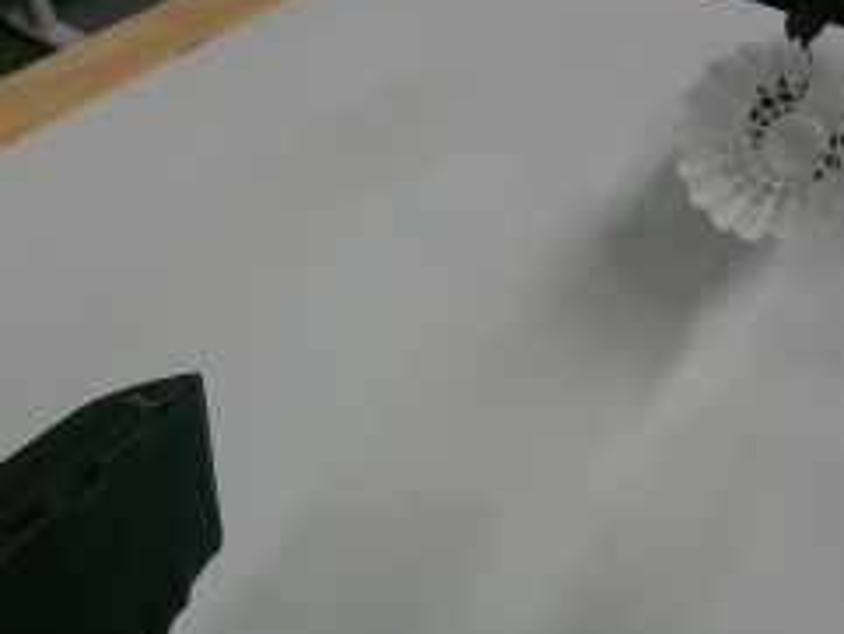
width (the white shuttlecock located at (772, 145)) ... 7 centimetres
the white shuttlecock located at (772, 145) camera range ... 30 centimetres
